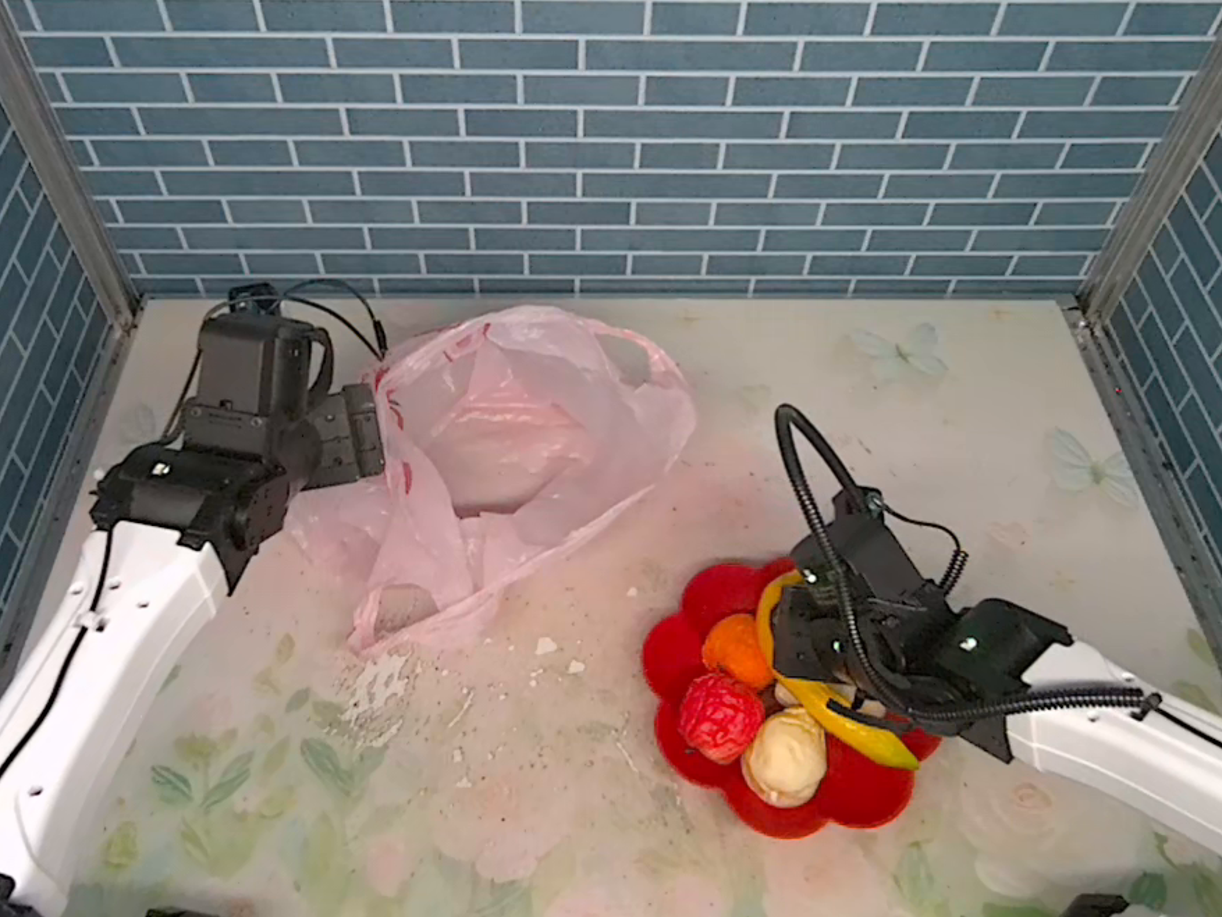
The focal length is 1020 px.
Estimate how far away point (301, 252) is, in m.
1.218
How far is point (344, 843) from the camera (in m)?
0.841
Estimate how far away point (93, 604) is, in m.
0.488
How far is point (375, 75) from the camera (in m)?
1.036
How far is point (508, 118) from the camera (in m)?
1.069
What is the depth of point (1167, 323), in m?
1.155
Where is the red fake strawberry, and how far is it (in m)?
(718, 713), 0.833 m
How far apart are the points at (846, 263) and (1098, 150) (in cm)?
29.0
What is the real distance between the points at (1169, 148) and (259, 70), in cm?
96.2
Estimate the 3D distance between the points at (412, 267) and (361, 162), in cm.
16.5
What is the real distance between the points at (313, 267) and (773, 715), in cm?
75.3
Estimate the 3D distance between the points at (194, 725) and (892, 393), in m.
0.799
